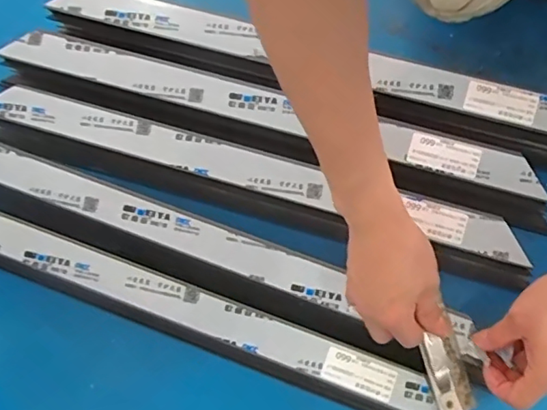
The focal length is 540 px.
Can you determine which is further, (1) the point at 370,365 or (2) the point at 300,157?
(2) the point at 300,157

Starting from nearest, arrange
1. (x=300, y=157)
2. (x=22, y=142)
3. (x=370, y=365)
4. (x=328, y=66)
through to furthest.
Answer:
(x=328, y=66) < (x=370, y=365) < (x=300, y=157) < (x=22, y=142)

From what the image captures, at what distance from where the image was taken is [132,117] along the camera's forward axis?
0.592m

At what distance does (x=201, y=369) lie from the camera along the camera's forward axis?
57.7 centimetres

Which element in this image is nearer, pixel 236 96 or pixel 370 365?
pixel 370 365

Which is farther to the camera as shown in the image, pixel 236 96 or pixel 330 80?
pixel 236 96

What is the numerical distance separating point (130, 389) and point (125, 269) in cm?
14.2

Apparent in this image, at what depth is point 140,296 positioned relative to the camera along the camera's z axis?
0.563m

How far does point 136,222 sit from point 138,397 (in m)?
0.192

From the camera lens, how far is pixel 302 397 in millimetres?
545

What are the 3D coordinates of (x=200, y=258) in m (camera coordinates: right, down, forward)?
(-0.071, 0.054, 0.557)

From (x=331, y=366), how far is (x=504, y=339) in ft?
0.540

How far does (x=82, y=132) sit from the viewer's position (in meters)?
0.605

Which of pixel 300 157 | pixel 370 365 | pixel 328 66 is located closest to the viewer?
pixel 328 66

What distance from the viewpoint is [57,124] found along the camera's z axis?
61.3cm

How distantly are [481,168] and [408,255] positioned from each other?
0.155m

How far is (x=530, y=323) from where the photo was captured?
0.411 meters

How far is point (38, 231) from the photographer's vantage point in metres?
0.590

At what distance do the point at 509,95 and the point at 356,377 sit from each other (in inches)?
12.47

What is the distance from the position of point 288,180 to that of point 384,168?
160 mm

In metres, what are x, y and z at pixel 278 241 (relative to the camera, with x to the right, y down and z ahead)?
(0.006, 0.037, 0.546)

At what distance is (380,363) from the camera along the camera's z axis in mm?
501

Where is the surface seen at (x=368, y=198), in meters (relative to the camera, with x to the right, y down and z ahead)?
(0.073, -0.005, 0.403)
